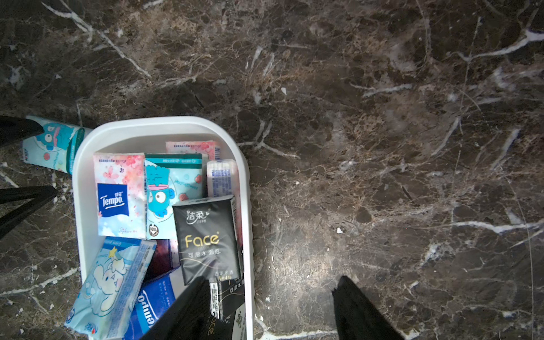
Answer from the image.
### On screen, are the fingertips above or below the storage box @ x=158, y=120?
Below.

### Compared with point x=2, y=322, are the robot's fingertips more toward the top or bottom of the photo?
Top.

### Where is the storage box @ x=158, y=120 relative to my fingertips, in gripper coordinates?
Left 9.6 centimetres; up 5.3 centimetres; forward 10.1 centimetres.

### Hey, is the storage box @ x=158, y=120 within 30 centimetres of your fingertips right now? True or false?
True.

